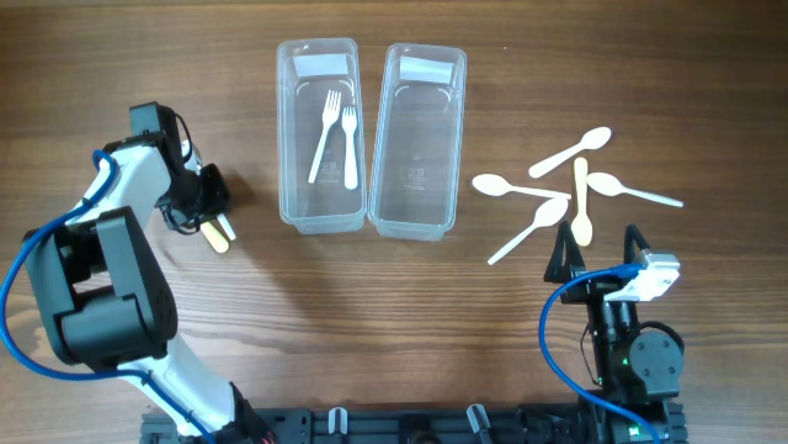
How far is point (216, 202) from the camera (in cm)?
83.6
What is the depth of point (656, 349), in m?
0.590
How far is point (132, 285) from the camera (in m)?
0.479
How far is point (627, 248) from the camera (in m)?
0.754
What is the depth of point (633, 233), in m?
0.742
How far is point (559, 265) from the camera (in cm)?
72.6
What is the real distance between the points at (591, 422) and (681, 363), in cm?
13.4
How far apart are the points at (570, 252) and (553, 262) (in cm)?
4.2
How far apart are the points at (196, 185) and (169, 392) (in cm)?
31.8
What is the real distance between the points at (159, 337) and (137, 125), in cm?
36.0
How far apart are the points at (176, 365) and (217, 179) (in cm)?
35.5
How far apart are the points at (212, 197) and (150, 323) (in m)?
0.381
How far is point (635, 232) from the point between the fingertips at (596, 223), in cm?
5.2
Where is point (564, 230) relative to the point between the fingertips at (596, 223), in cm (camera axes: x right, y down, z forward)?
-4.9, 0.8, -2.2
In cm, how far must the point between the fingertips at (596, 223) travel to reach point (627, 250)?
6.0
